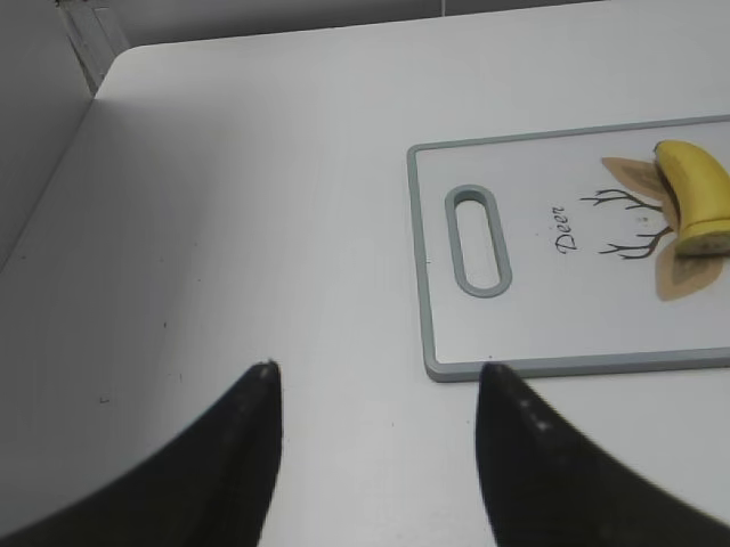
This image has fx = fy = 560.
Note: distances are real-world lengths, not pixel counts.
need distance the spot at (246, 230) to the spot at (264, 155)
=> ~9.0 cm
Give the depth of the spot at (202, 251) relative to the camera.
=> ~44.3 cm
Less than 61 cm between the lens and the spot at (246, 230)?
=> yes
The spot at (251, 86) is further than the spot at (602, 399) by how much?
=> ~23.4 cm
Is the spot at (306, 397) in front of the spot at (592, 25), as seen from the camera?
=> yes
